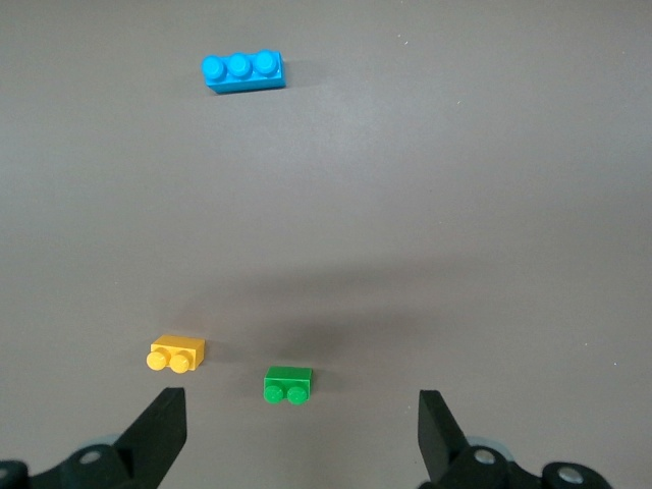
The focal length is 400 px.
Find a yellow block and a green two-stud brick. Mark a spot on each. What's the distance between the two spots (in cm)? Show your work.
Yellow block: at (179, 354), depth ≈ 53.2 cm
Green two-stud brick: at (289, 384), depth ≈ 53.8 cm
Offset across the image ≈ 15.4 cm
Depth offset = 53.8 − 53.2 = 0.6 cm
Distance = √(offset across the image² + depth offset²) = √(15.4² + 0.6²) = 15.4 cm
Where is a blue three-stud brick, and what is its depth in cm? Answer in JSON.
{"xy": [243, 72], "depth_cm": 46.7}
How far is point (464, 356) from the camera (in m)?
0.569
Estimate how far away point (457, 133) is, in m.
0.520
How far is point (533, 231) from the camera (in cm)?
53.8
